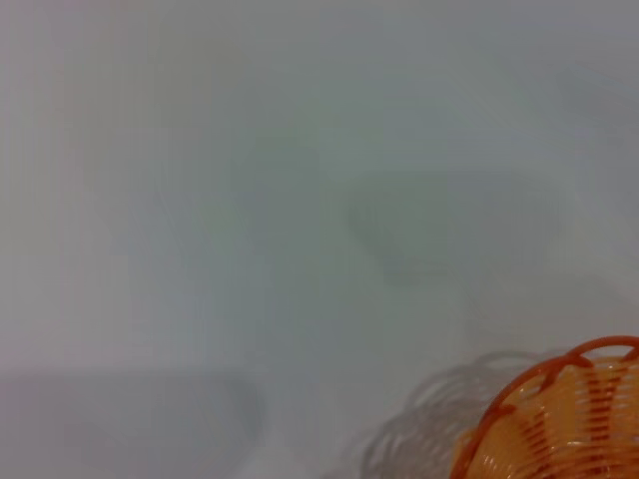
* **depth at the spot at (196,253):** 9.4 inches
* **depth at the spot at (496,384):** 9.4 inches
* **depth at the spot at (279,196):** 10.3 inches
* **depth at the spot at (92,427):** 7.9 inches
* **depth at the spot at (317,101):** 11.5 inches
